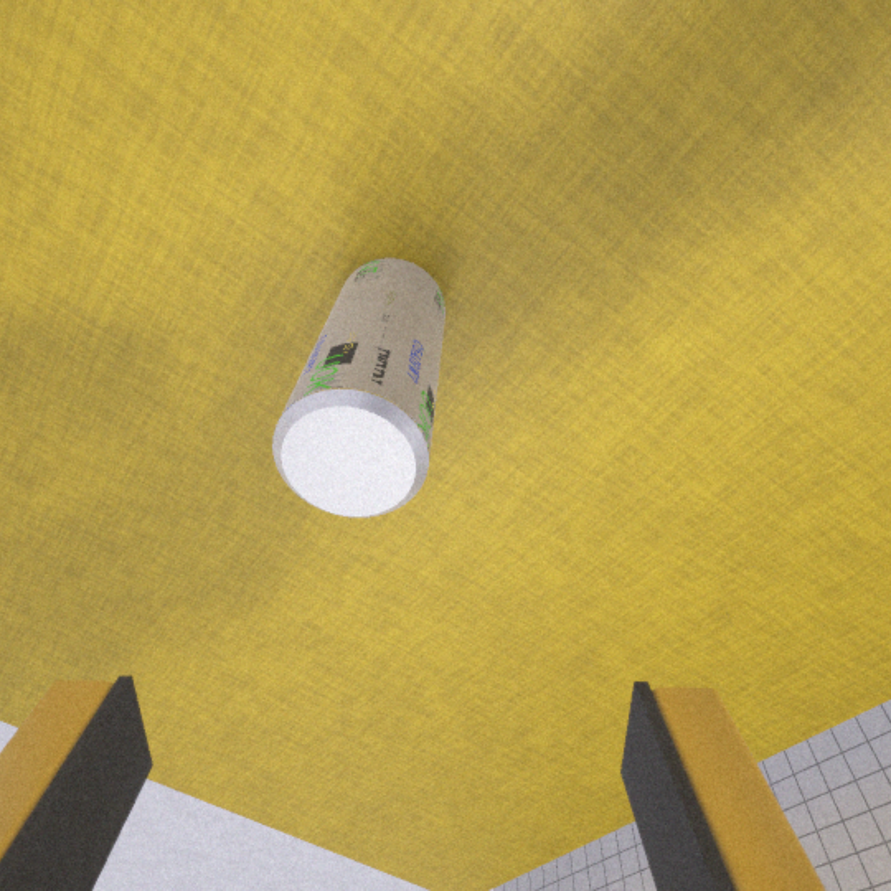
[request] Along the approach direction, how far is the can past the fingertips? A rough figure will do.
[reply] Roughly 10cm
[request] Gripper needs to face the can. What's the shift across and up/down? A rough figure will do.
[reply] 1cm to the left, 3cm up
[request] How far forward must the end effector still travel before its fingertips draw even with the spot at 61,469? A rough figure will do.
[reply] Roughly 27cm
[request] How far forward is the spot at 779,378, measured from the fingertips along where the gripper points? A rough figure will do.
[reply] Roughly 23cm
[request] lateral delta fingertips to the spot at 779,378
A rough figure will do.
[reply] 18cm to the right
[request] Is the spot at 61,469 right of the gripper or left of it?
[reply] Left
